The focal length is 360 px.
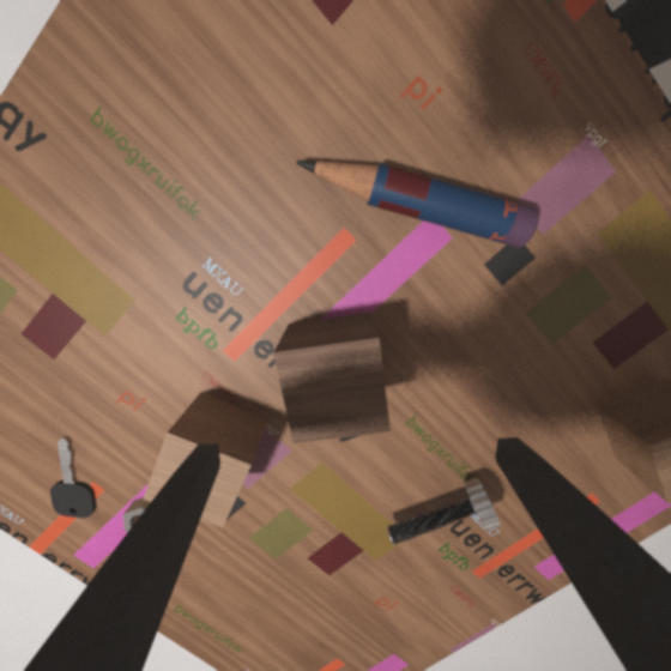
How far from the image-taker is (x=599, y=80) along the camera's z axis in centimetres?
14.0

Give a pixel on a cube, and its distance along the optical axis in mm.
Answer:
[332, 378], 137 mm

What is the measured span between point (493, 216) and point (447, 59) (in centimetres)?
6.2

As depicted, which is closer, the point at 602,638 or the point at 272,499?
the point at 272,499

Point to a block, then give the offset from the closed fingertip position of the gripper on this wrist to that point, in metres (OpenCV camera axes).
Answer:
(642, 434), offset (0.123, 0.002, 0.028)

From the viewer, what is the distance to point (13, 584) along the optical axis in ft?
0.755

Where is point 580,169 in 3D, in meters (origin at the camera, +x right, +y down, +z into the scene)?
(0.101, -0.068, 0.149)

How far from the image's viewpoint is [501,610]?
8.84 inches

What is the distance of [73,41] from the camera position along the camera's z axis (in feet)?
0.458

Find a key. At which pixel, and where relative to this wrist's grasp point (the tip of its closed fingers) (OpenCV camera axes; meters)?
[71,490], offset (-0.153, 0.045, 0.072)

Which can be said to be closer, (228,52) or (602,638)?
(228,52)

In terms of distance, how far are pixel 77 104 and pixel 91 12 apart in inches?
1.28

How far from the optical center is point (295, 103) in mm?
144

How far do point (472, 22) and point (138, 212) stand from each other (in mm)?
152

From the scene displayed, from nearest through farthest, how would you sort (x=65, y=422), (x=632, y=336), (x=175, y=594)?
(x=632, y=336), (x=65, y=422), (x=175, y=594)

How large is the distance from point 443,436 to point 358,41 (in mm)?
178

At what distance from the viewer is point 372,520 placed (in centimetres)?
20.6

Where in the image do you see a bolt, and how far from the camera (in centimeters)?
(451, 514), 18.5 centimeters

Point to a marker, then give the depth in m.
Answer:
[431, 200], 0.139 m

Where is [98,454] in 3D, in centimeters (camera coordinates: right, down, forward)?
(-12.7, 6.4, 19.6)

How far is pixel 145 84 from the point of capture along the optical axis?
0.471ft

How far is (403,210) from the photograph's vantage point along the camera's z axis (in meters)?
0.143
